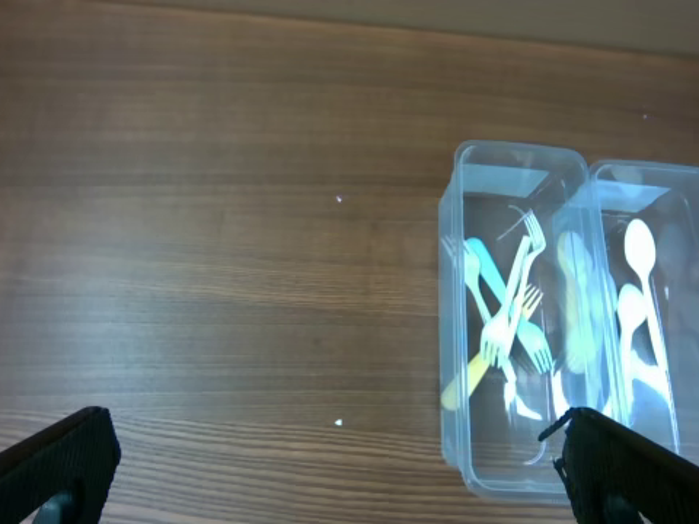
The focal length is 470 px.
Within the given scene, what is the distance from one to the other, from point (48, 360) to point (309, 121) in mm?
378

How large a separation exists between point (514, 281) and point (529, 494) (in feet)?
0.697

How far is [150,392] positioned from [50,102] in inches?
14.30

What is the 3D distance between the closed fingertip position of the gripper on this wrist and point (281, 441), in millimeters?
386

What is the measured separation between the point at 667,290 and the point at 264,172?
18.61 inches

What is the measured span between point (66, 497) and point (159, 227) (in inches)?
18.19

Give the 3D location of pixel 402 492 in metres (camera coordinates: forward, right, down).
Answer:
(0.444, 0.050, 0.218)

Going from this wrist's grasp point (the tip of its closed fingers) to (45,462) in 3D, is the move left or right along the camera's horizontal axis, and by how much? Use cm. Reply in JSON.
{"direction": "left", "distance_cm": 4.6}

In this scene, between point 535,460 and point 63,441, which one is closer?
point 63,441

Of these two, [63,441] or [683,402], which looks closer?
[63,441]

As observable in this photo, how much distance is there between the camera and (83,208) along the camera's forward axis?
1.666 ft

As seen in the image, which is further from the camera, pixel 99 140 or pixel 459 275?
pixel 99 140

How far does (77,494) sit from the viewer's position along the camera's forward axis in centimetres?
8.2

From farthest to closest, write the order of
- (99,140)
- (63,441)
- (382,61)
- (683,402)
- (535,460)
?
(382,61) → (99,140) → (683,402) → (535,460) → (63,441)

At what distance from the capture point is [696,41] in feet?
2.052

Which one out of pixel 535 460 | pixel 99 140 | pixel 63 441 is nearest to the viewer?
pixel 63 441

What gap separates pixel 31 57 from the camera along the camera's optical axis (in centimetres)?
56.2

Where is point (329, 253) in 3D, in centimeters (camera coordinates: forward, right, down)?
(51.4, -2.2, -0.9)

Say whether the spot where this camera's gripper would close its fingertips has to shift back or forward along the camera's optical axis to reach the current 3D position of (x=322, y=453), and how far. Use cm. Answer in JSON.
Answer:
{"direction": "forward", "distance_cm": 35.4}

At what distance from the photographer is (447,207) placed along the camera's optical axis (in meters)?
0.475

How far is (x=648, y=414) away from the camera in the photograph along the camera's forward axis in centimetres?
48.6

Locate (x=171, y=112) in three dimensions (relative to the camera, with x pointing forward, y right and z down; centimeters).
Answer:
(55.4, -21.1, -17.6)

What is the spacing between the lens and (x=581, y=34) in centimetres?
62.0

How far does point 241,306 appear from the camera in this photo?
1.601ft

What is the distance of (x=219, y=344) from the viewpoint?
474 millimetres

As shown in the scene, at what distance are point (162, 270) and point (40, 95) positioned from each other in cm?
27.0

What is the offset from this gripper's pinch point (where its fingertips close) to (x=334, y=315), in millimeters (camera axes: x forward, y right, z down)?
(398, -14, 21)
